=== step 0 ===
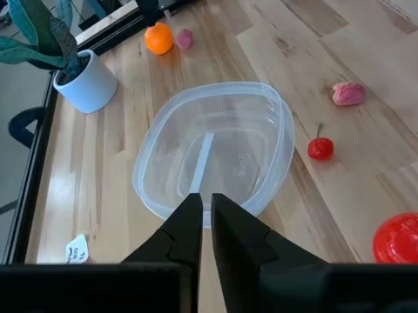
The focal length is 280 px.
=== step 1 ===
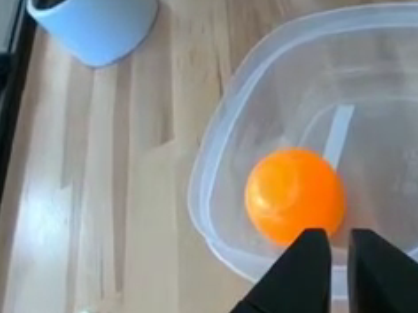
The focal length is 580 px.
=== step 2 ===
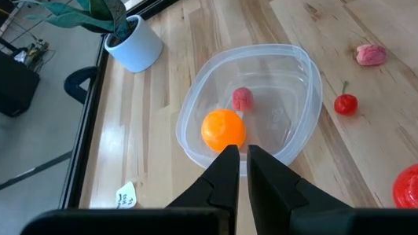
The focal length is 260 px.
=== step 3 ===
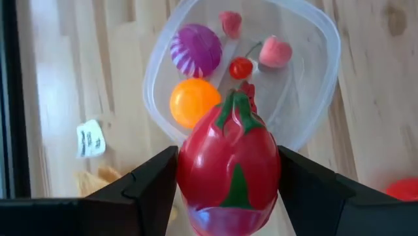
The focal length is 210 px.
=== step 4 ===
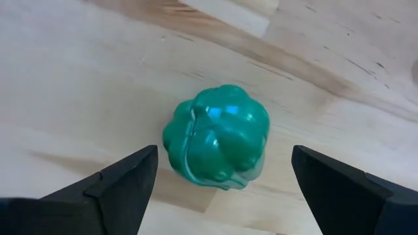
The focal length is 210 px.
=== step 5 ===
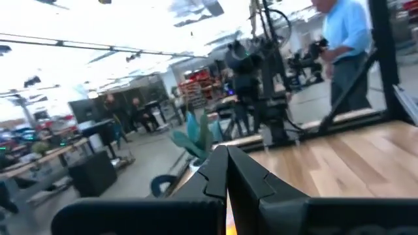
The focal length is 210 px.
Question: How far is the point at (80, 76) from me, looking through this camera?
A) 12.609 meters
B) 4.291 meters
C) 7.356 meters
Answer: B) 4.291 meters

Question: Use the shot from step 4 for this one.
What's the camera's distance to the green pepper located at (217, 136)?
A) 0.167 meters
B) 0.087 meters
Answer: B) 0.087 meters

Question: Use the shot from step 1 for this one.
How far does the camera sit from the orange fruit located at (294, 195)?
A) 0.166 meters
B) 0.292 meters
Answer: B) 0.292 meters

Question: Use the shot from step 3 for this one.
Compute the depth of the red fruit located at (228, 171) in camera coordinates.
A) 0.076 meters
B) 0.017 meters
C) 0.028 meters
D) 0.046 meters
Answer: A) 0.076 meters

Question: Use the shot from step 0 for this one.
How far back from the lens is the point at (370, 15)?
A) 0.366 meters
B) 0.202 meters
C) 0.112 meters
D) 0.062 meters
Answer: A) 0.366 meters

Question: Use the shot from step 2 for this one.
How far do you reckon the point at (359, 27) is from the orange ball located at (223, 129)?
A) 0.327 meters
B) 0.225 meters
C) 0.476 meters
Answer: B) 0.225 meters

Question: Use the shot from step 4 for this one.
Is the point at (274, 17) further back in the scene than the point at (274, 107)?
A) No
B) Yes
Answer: A) No

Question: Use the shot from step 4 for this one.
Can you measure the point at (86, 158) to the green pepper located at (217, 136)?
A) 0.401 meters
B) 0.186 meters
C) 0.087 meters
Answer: C) 0.087 meters

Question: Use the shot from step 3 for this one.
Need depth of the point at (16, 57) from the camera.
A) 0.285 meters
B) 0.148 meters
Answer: A) 0.285 meters

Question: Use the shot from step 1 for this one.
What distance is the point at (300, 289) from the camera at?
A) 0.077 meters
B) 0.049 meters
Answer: A) 0.077 meters

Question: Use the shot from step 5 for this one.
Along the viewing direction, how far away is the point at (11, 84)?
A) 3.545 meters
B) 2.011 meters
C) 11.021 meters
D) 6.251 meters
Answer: A) 3.545 meters

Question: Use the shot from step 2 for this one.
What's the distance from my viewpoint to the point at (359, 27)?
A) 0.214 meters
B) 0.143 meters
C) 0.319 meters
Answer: C) 0.319 meters

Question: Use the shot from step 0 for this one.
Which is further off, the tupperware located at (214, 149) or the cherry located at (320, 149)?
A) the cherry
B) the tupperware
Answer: B) the tupperware

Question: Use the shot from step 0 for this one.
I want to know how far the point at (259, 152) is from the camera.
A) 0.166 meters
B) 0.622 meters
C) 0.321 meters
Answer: C) 0.321 meters

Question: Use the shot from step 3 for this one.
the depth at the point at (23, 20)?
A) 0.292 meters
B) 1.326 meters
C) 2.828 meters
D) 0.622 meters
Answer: A) 0.292 meters

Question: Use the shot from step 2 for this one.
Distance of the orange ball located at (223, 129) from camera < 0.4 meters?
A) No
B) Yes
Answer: B) Yes

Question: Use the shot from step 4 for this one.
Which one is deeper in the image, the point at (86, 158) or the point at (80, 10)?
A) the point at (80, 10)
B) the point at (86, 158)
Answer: B) the point at (86, 158)

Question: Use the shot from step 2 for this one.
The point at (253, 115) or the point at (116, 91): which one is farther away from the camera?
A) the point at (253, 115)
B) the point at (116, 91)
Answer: B) the point at (116, 91)

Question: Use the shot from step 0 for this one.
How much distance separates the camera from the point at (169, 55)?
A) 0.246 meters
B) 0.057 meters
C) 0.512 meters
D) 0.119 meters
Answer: C) 0.512 meters

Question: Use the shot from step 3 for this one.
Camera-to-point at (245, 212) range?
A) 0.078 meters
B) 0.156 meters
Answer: A) 0.078 meters

